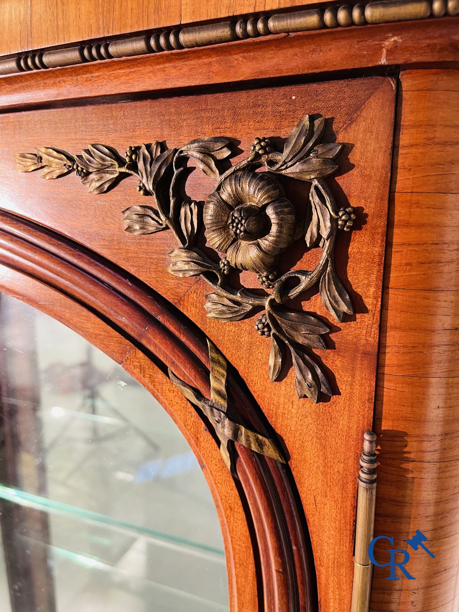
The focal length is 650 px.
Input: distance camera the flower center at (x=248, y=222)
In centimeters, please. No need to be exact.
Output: About 40cm.
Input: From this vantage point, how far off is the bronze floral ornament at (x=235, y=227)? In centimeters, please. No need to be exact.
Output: About 40cm.
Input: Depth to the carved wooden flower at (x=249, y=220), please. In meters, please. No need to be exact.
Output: About 0.40m.
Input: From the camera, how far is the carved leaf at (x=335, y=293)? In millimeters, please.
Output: About 402mm.
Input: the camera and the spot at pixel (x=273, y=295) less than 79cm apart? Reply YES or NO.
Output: YES.
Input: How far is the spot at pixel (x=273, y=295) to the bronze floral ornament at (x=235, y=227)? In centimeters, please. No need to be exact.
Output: About 5cm.
